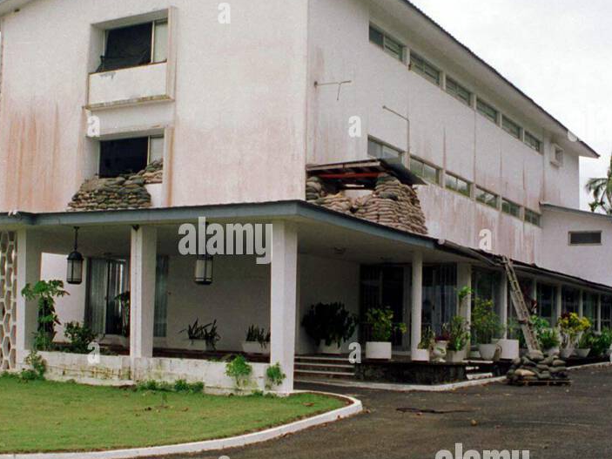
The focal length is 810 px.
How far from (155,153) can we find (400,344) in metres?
8.01

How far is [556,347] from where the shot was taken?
24551 mm

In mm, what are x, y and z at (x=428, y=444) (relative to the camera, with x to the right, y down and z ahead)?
(1413, 2488, 9447)

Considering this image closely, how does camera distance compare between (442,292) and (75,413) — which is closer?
(75,413)

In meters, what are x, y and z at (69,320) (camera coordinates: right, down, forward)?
(-6.41, 2.47, 21.45)

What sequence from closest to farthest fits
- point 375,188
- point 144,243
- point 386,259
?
point 144,243 < point 375,188 < point 386,259

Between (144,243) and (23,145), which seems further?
(23,145)

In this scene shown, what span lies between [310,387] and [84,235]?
18.9ft

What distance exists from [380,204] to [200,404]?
22.0 feet

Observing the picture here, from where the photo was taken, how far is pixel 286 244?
13452 mm

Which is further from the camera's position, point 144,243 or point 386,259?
point 386,259

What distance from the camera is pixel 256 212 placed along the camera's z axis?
13.0 m

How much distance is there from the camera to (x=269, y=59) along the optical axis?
17.8 metres

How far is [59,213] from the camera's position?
585 inches

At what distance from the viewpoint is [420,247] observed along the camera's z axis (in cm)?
1760

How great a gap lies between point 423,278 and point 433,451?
13127 millimetres

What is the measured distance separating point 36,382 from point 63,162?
23.5 ft

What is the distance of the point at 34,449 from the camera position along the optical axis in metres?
7.93

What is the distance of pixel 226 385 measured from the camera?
536 inches

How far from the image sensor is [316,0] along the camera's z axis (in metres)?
18.0

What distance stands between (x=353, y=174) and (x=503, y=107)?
13992mm

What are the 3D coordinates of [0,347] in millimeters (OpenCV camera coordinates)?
(-6239, 2409, 16013)

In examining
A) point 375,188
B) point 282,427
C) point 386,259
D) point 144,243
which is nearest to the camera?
point 282,427
